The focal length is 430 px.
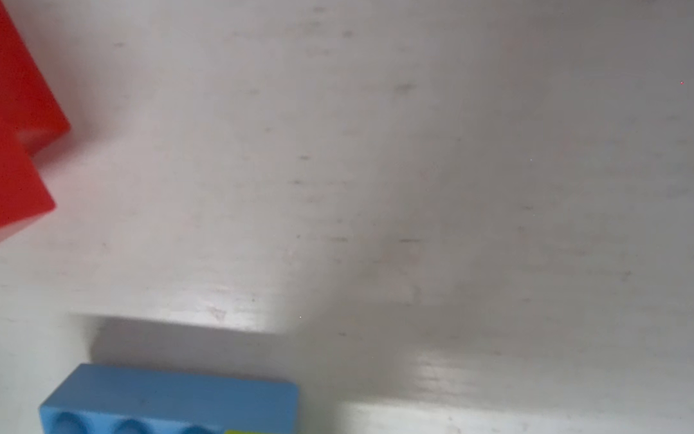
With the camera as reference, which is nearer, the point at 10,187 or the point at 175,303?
the point at 10,187

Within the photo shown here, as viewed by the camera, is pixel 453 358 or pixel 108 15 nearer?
pixel 108 15

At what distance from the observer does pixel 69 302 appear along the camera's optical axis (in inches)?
4.24

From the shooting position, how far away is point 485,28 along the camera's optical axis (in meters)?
0.098

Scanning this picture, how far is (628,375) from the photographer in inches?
4.56

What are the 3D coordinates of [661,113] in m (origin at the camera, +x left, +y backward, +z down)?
(-0.062, -0.102, -0.018)

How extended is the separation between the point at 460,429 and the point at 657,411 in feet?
0.154

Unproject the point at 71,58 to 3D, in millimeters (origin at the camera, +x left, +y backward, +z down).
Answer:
(63, -94, -33)

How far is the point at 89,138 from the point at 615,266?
0.411 ft

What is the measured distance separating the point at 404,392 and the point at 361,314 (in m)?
0.025

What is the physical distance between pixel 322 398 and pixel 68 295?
0.076 metres

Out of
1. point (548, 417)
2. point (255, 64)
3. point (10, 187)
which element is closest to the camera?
point (10, 187)

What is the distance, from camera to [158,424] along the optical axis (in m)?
0.092

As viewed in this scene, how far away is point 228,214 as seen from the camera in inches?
4.07

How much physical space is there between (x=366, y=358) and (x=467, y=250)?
0.036m

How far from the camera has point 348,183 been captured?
10.3cm

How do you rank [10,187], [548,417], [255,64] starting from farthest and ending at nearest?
[548,417]
[255,64]
[10,187]

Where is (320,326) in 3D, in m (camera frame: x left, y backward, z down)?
(0.007, -0.112, 0.027)

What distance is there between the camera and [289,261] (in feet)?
0.351

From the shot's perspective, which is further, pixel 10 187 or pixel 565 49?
pixel 565 49

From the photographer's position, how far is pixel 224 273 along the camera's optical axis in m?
0.107

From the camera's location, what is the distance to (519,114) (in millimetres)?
101

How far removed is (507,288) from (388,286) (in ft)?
0.090
